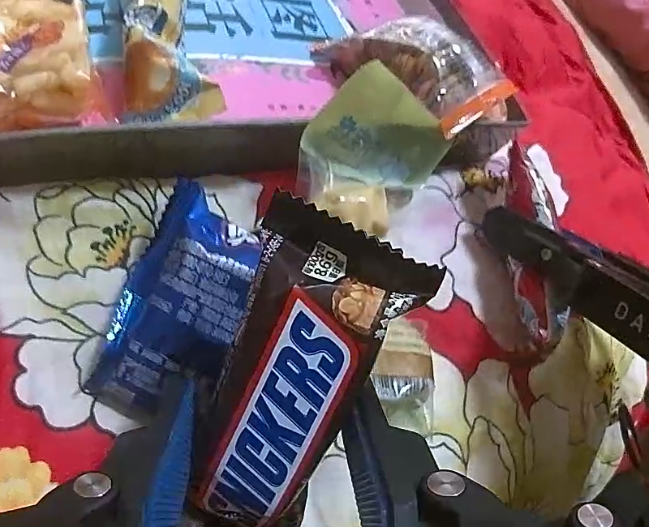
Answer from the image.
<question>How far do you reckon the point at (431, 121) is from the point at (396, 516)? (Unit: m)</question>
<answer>0.162</answer>
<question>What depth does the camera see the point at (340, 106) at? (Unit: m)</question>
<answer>0.165</answer>
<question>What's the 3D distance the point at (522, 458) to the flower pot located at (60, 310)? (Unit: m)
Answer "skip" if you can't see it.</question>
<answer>skip</answer>
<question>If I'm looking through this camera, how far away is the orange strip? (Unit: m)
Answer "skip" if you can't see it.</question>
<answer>0.216</answer>
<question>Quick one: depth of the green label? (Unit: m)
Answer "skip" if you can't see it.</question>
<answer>0.191</answer>
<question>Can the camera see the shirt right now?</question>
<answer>No.</answer>
